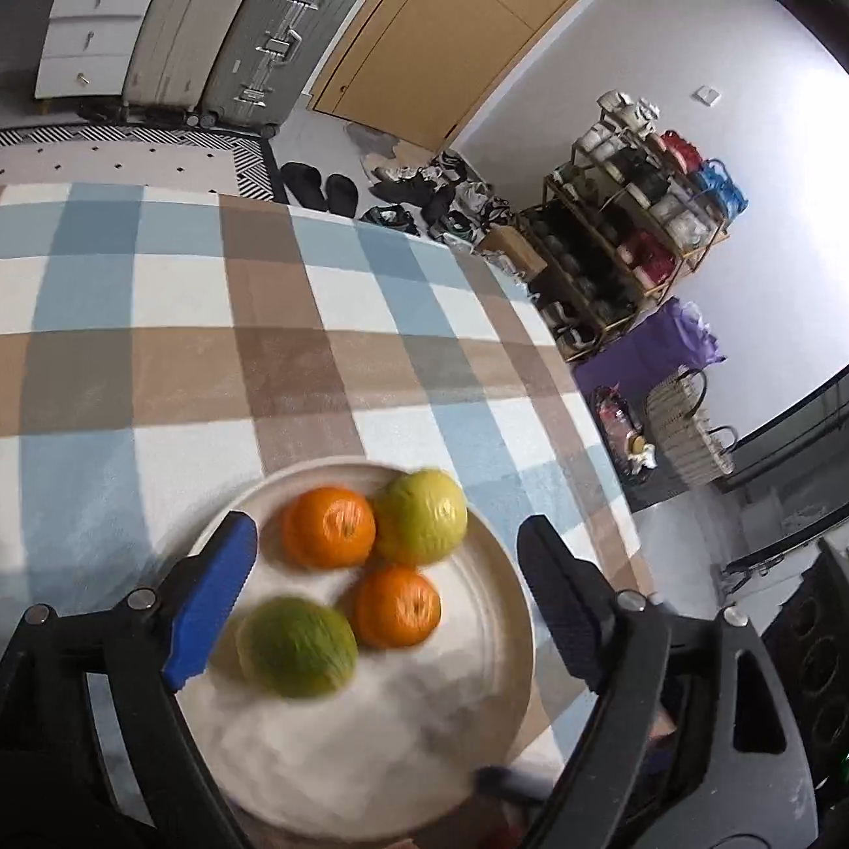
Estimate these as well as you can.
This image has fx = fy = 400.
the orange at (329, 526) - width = 0.042 m
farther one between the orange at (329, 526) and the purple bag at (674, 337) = the purple bag
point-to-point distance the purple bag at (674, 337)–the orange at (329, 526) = 1.367 m
